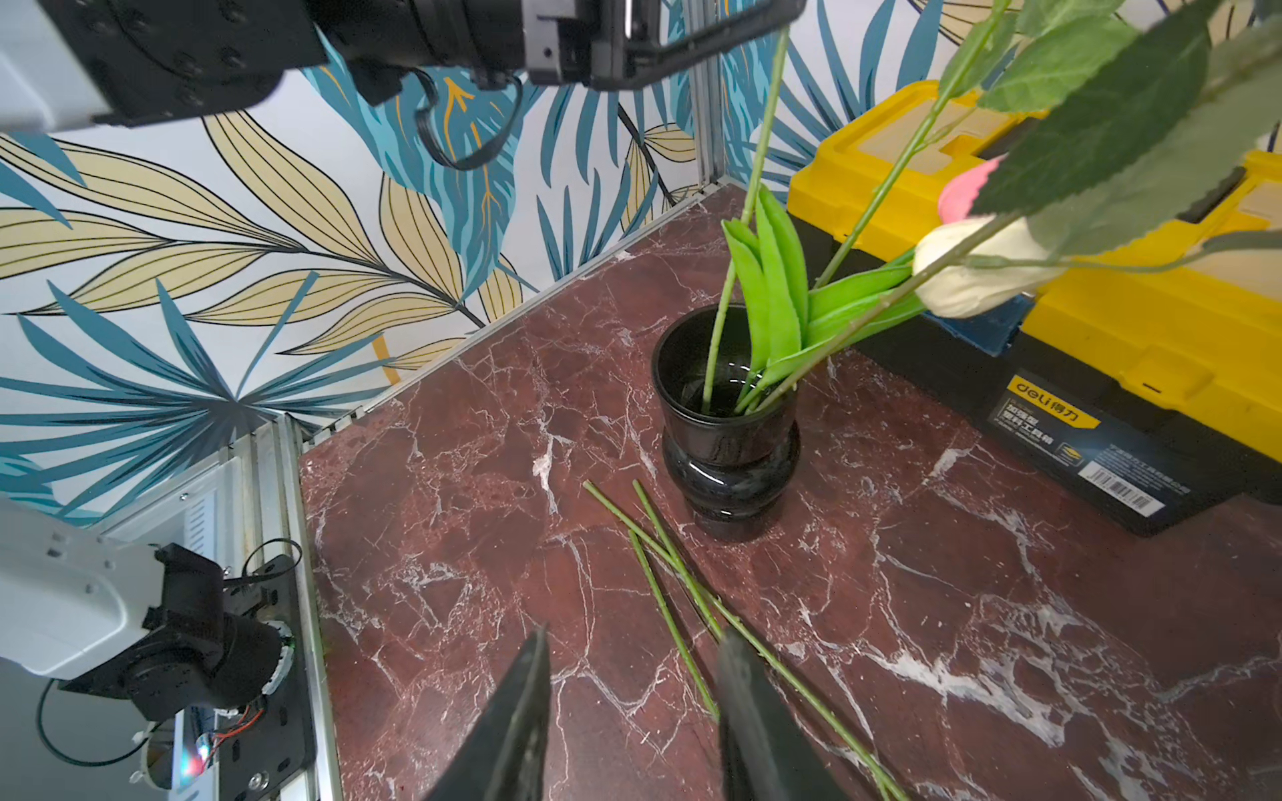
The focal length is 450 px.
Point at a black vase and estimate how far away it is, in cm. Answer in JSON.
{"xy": [728, 457], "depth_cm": 28.7}
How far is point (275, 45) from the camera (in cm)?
16.8
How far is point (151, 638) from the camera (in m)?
0.298
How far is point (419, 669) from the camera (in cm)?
39.1
